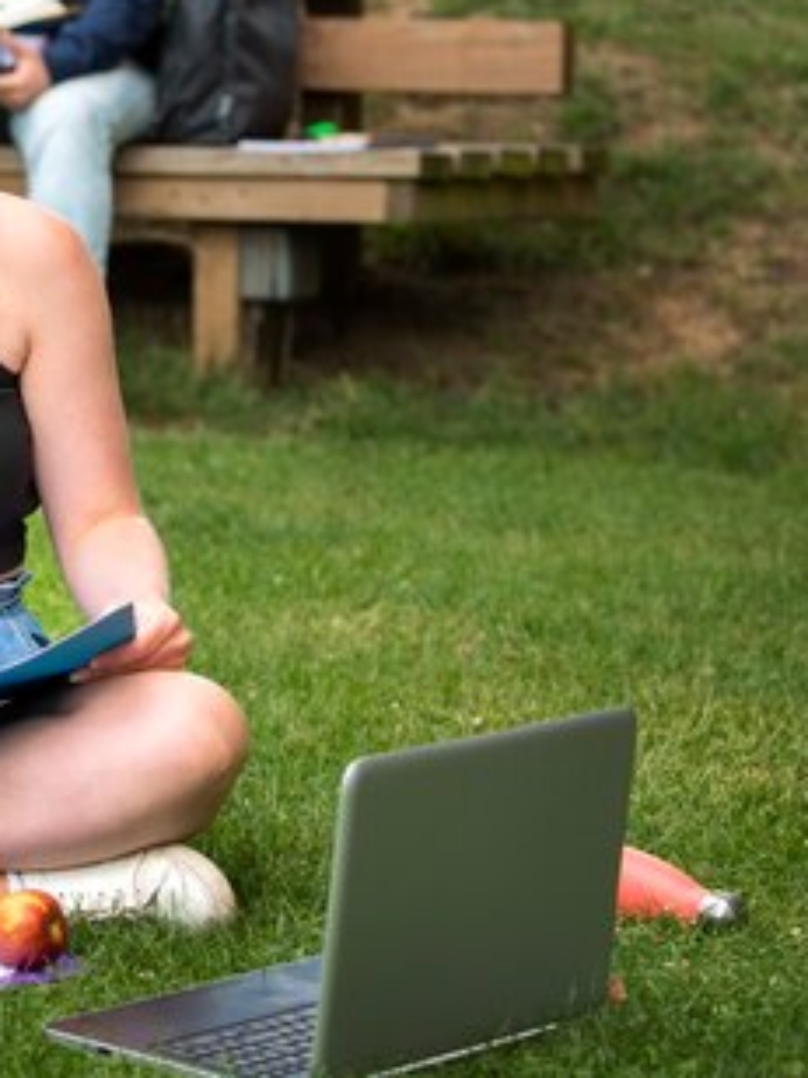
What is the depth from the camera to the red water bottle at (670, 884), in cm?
389.6
